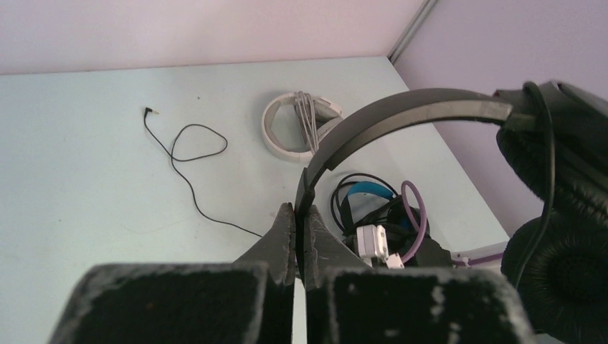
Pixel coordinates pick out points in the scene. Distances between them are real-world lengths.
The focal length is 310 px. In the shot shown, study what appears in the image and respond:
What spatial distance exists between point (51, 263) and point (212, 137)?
14.08 inches

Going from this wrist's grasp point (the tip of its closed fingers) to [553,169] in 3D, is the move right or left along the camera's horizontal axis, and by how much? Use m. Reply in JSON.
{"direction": "right", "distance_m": 0.091}

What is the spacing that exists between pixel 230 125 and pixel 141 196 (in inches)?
9.85

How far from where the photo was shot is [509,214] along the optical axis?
857 millimetres

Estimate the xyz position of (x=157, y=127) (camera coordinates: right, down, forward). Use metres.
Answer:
(-0.318, -0.097, 0.656)

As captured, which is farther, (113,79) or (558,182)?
(113,79)

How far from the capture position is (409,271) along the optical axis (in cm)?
3.5

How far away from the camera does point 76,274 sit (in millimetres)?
484

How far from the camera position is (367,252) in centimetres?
39.4

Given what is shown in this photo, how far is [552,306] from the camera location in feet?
0.510

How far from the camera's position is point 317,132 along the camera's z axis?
68.3 centimetres

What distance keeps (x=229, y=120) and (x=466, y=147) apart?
0.697 metres

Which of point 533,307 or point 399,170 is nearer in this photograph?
point 533,307

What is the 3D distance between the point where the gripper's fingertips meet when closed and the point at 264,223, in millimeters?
492

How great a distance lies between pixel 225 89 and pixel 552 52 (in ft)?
2.526

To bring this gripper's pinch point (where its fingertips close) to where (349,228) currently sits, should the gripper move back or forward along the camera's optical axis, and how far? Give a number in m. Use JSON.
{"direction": "forward", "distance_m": 0.492}

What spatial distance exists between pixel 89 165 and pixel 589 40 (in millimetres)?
1035

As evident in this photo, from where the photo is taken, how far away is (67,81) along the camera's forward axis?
63.9cm

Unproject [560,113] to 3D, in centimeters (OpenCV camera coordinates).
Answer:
(9.1, -2.1, 10.9)

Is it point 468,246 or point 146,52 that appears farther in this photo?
point 468,246

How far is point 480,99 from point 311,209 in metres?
0.077

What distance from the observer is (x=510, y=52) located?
77.1 cm

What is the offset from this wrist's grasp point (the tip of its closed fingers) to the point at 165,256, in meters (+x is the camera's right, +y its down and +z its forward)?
(-0.245, 0.129, 0.389)

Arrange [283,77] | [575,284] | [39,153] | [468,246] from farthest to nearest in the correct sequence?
[283,77] > [468,246] > [39,153] > [575,284]

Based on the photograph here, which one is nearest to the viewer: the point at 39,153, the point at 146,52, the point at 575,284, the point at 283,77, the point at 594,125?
the point at 594,125

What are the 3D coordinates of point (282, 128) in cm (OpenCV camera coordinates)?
(-5.7, -10.8, 75.5)

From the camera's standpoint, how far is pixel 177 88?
72.0 cm
